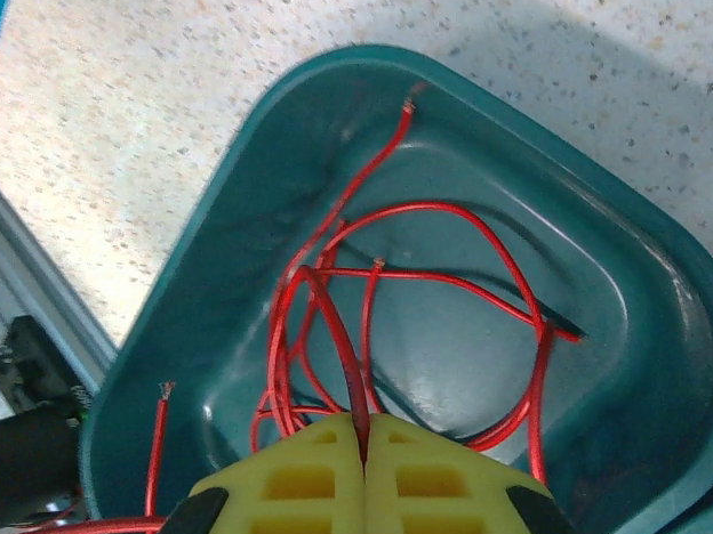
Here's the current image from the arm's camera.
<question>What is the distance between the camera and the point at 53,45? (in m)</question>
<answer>Looks like 0.301 m.</answer>
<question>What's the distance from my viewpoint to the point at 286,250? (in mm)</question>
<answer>Roughly 212 mm from the viewpoint.</answer>
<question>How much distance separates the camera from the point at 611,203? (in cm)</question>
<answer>Estimated at 10.5 cm.</answer>
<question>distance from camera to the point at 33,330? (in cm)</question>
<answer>Looks like 32.5 cm.</answer>
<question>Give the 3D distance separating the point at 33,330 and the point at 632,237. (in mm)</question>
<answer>Roughly 377 mm in a straight line.</answer>
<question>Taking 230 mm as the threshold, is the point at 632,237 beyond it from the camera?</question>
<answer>no</answer>
